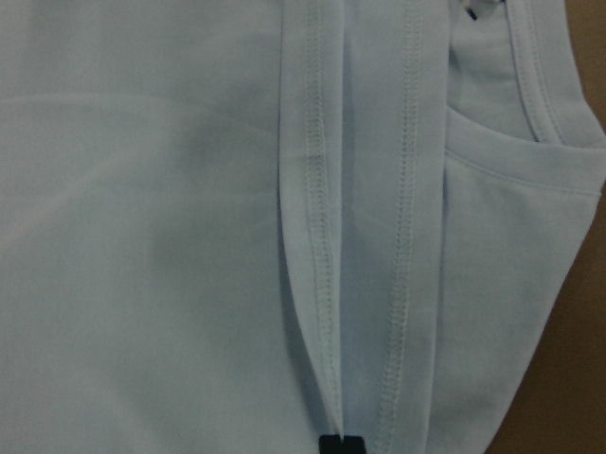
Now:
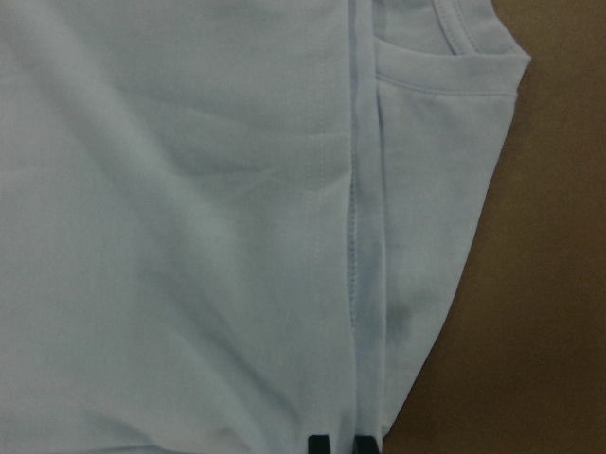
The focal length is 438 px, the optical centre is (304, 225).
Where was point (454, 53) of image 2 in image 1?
[537, 139]
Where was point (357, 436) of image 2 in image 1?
out of view
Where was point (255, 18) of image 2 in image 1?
[321, 70]
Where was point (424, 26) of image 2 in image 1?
[505, 102]
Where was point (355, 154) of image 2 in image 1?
[418, 237]
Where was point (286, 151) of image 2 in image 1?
[344, 224]
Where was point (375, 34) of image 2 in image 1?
[450, 105]
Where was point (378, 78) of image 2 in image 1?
[447, 156]
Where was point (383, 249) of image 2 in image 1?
[439, 344]
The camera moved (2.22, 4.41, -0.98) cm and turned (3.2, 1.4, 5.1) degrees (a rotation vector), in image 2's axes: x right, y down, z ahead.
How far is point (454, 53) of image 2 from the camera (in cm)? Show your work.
In image 1: (537, 139)
Lens distortion: small
Without the rotation = (537, 139) rotated by (-3.2, -1.4, -5.1) degrees = (514, 146)
Shift in y = 146 - 53 = 93 px
Pixels from centre = 146 - 225 = -79 px
Depth = (focal length × move down - pixels from centre × move ahead) / shift = (438 × 4.41 - (-79) × (-0.98)) / 93 = (1931.58 - 77.42) / 93 = 1854.16 / 93 = 19.9 cm
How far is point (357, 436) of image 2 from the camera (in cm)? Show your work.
In image 1: out of view, so can't triangulate
Depth ≈ 16.7 cm
